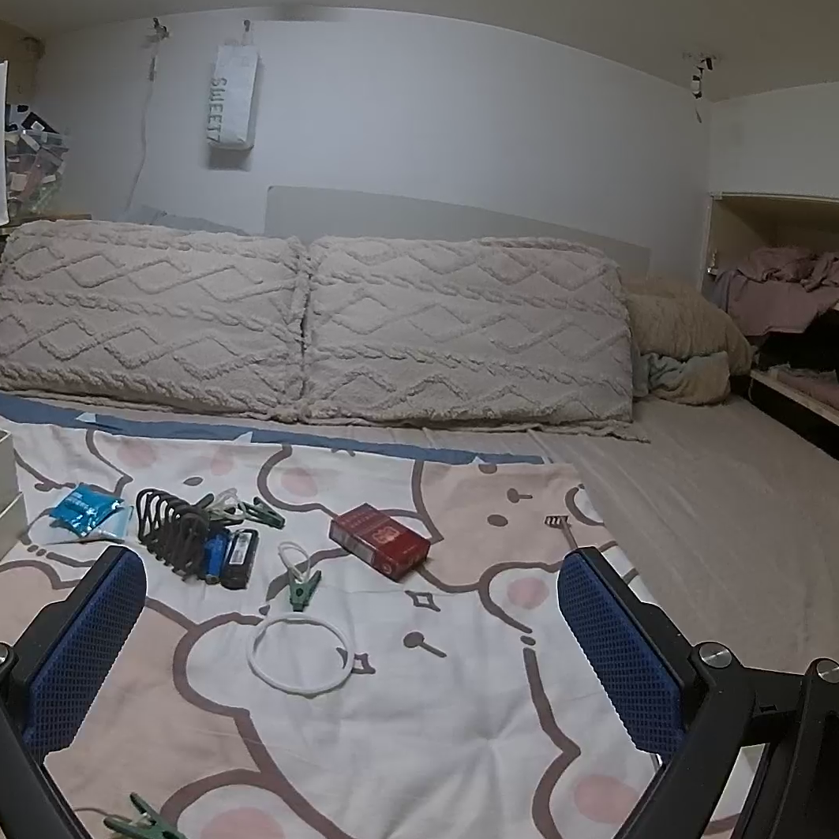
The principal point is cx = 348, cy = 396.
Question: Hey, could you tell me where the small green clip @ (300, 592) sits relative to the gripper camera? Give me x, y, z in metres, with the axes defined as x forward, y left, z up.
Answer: (0.407, 0.048, -0.159)

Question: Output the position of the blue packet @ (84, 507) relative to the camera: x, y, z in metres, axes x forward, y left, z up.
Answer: (0.453, 0.285, -0.102)

